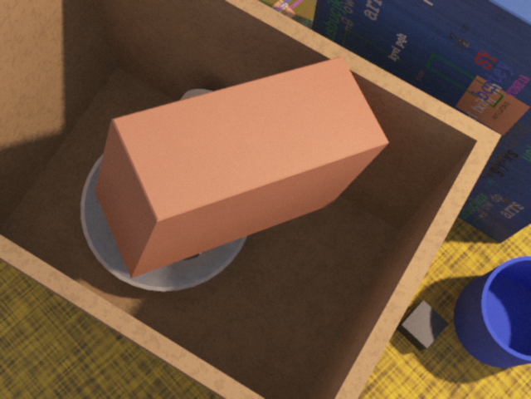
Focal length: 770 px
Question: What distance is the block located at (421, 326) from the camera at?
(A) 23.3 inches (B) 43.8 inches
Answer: A

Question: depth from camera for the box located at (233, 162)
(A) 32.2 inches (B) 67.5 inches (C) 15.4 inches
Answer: C

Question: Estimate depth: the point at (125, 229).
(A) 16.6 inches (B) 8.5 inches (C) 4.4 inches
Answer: A

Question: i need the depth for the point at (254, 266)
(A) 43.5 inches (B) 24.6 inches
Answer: B

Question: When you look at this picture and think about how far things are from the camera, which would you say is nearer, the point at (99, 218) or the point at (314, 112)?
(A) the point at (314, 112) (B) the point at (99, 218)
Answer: A

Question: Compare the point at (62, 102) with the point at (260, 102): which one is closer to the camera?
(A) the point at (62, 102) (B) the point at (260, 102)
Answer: B

